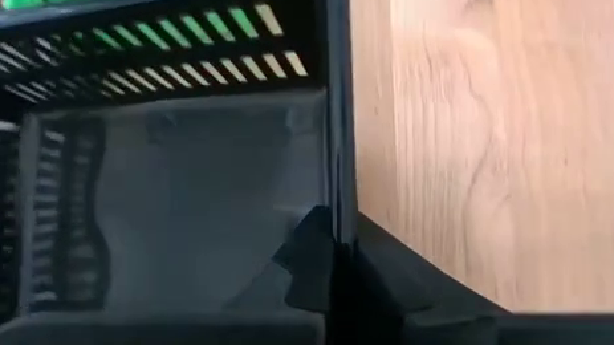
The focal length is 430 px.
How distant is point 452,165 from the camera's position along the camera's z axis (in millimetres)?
182

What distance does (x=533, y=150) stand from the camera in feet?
0.578

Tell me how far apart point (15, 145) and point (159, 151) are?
69mm

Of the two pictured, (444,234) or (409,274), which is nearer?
(409,274)

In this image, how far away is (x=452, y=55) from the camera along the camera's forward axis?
189 millimetres

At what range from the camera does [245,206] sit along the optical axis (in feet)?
0.548

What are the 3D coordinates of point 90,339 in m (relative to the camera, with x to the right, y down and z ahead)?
(-0.018, 0.014, 0.035)

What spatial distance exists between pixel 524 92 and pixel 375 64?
0.210 ft

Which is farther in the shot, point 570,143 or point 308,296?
point 570,143

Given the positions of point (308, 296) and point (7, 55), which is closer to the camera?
point (308, 296)

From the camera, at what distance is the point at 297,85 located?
0.161 metres

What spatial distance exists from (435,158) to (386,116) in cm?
2.8

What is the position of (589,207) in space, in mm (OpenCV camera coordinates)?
(110, 14, 168)

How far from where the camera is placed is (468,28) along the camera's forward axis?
0.622ft

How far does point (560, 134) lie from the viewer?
0.574 ft

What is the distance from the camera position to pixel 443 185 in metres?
0.182

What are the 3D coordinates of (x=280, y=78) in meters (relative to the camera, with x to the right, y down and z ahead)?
(-0.010, -0.034, 0.155)

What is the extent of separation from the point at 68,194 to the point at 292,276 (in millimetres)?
153

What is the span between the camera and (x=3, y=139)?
18.1 cm

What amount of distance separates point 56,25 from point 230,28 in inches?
1.97

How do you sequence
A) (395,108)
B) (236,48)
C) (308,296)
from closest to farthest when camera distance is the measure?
(308,296), (236,48), (395,108)

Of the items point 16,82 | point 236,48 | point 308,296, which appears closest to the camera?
point 308,296

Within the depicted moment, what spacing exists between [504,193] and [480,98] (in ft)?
0.135
